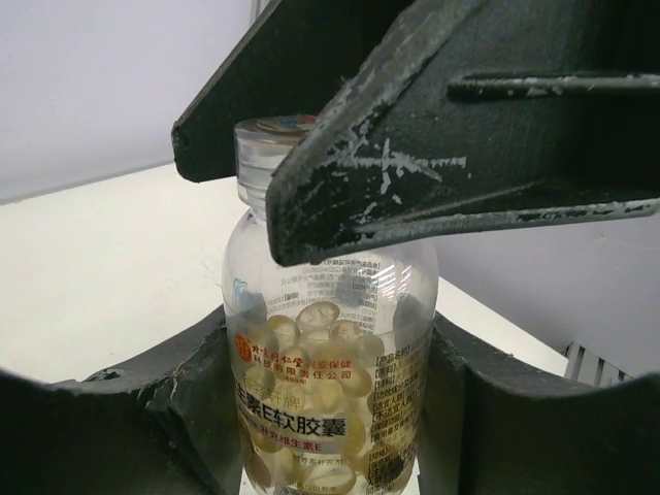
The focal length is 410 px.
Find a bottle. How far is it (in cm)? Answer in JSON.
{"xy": [331, 335], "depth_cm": 8.0}
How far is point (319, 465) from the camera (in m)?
0.086
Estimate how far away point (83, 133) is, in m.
0.612
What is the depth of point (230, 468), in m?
0.104
